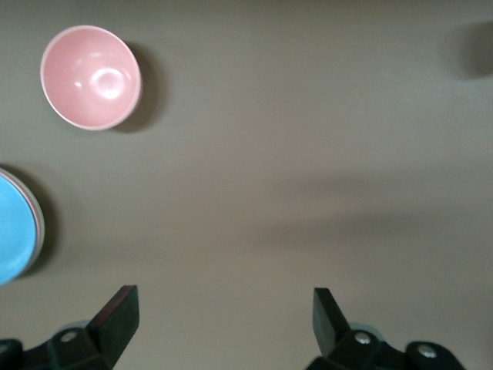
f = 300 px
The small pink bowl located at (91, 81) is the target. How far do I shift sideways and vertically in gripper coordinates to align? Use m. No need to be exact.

0.22 m to the left, then 0.18 m up.

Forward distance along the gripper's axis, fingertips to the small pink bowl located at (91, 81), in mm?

About 306 mm.

